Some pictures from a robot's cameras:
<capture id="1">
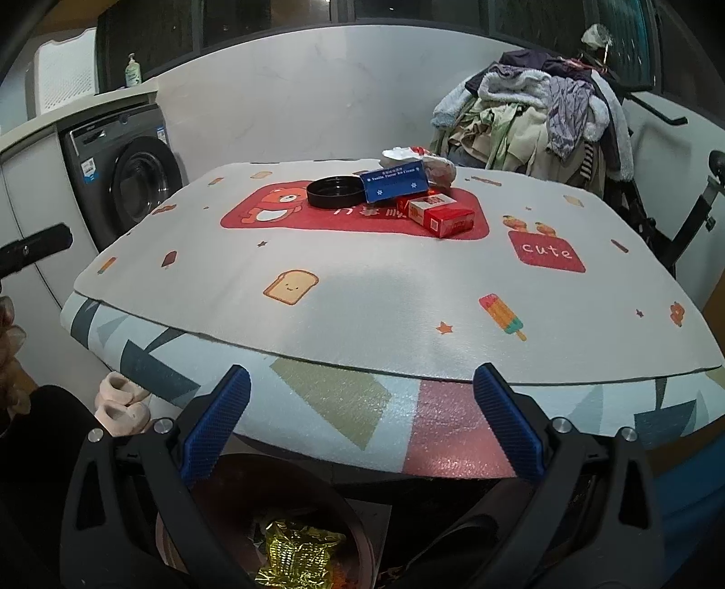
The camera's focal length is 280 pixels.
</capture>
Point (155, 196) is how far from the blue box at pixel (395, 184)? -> About 122.5 cm, straight-line.
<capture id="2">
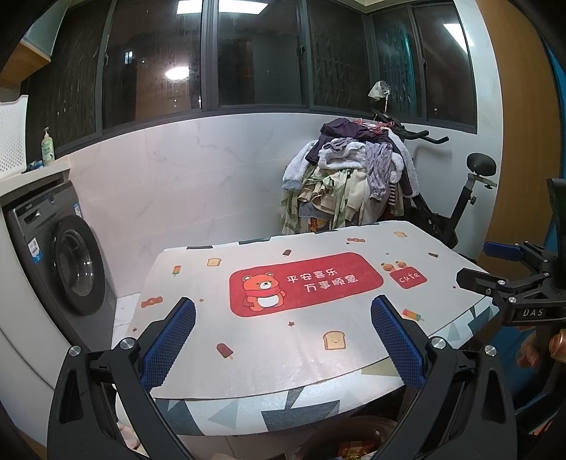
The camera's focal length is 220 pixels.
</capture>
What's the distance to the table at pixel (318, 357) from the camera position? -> It's about 33.1 cm away.
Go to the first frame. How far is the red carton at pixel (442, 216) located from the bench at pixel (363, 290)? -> Close to 13.1 cm.
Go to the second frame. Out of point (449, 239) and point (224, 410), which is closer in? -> Point (224, 410), I think.
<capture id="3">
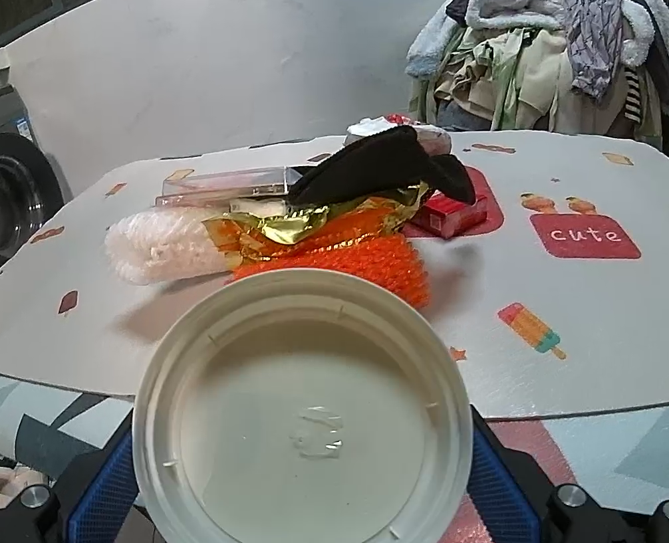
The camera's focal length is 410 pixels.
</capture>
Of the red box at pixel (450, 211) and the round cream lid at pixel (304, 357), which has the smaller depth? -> The round cream lid.
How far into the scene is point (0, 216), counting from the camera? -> I'd say 96.2 cm.
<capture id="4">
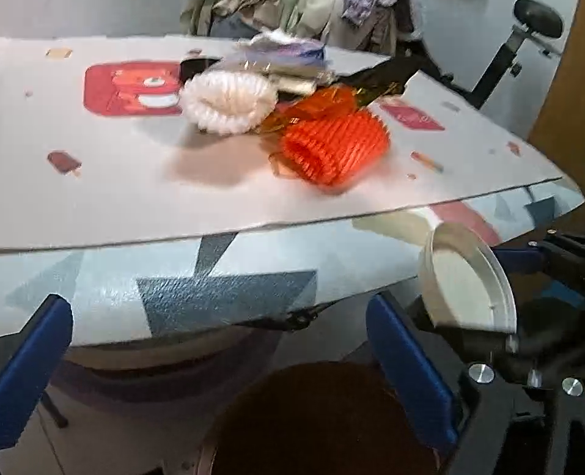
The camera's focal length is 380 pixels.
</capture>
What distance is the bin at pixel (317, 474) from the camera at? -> It's about 50.0 cm away.
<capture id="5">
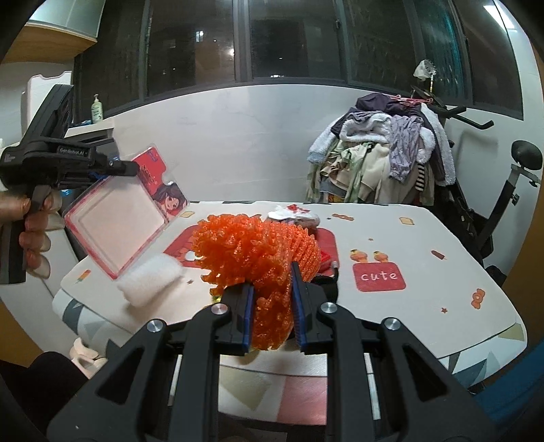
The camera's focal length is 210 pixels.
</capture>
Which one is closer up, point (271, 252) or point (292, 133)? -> Point (271, 252), by the look of it.
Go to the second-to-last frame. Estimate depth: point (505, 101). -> About 133.3 cm from the camera.
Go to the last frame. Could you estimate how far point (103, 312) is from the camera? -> It's roughly 25.7 cm from the lens.
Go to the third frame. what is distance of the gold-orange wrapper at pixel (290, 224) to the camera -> The camera is 22.5 cm from the gold-orange wrapper at pixel (290, 224).
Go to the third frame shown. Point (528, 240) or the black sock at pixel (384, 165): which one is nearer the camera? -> The nearer one is the black sock at pixel (384, 165).
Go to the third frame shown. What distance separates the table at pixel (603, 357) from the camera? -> It's 20.1 cm away.
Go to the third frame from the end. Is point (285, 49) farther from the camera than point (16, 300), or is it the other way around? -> The more distant is point (285, 49).
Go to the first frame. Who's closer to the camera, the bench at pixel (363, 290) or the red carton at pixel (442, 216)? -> The bench is nearer.
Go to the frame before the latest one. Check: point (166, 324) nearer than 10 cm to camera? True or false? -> false
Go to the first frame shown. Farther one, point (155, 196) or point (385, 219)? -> My answer is point (155, 196).
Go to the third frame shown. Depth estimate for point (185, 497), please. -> 9.0 cm from the camera.
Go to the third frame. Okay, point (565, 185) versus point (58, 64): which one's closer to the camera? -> Point (565, 185) sits closer.
